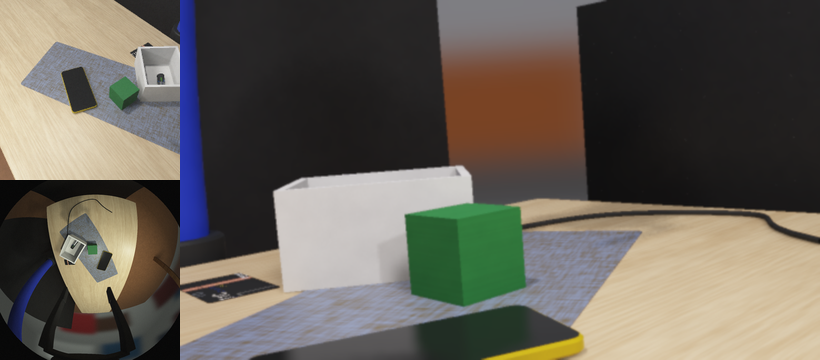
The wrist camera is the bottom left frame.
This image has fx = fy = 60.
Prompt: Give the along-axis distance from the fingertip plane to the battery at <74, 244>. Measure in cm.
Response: roughly 31.7 cm

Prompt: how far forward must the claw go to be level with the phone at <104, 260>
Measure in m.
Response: roughly 0.332 m

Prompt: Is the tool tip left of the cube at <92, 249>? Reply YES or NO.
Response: YES

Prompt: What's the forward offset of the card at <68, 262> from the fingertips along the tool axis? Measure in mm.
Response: roughly 348 mm

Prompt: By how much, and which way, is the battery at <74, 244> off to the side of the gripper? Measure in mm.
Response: left: 93 mm

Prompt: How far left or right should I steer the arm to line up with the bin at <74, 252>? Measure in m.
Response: left: 0.106 m

